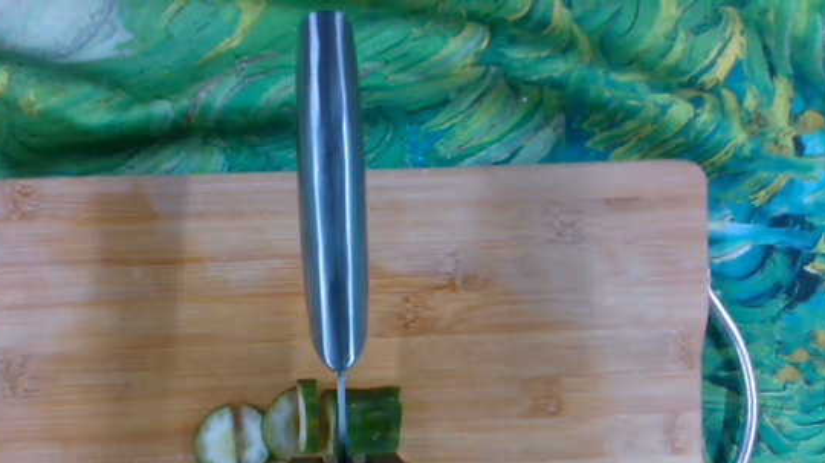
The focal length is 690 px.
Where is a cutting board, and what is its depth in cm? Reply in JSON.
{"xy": [537, 260], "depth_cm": 31.9}
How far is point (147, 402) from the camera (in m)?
0.316
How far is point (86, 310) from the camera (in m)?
0.315
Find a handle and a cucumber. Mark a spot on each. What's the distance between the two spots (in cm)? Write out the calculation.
Handle: pixel (727, 323), depth ~ 33.3 cm
Cucumber: pixel (214, 440), depth ~ 31.1 cm
Difference in the image plane ~ 24.8 cm
Depth difference = 33.3 - 31.1 = 2.2 cm
Total distance = sqrt(difference in the image plane**2 + depth difference**2) = sqrt(24.8**2 + 2.2**2) = 24.9 cm
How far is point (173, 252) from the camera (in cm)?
31.5
